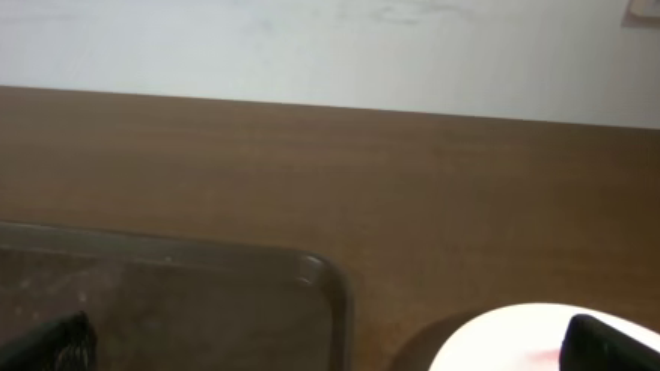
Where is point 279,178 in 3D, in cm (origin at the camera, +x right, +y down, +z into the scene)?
(-4.9, -0.7, 47.5)

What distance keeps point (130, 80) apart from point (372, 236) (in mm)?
401

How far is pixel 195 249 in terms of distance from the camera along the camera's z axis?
0.361m

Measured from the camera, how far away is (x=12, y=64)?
0.608 m

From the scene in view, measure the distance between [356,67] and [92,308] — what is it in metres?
0.410

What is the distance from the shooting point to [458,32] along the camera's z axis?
57.8cm

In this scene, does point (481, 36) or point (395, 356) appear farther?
point (481, 36)

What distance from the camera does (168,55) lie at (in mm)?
598

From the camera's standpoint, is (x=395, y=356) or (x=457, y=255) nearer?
(x=395, y=356)

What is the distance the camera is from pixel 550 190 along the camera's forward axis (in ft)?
1.595

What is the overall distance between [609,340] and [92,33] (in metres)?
0.642

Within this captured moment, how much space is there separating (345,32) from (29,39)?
39.3 cm

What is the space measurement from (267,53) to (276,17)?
4.6 cm

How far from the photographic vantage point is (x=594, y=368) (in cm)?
8.5

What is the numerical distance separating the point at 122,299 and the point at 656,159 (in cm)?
57.3

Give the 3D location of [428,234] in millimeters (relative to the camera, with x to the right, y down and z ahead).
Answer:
(83, 41, 413)

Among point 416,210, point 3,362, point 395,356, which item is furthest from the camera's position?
point 416,210

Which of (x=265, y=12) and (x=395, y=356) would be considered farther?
(x=265, y=12)

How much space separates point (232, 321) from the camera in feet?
1.044

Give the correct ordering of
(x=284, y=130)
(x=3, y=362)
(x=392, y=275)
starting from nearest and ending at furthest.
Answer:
(x=3, y=362) < (x=392, y=275) < (x=284, y=130)

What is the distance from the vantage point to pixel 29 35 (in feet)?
1.928

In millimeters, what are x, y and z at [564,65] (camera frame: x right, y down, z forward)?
(289, -148, 595)

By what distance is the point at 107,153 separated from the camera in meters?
0.494
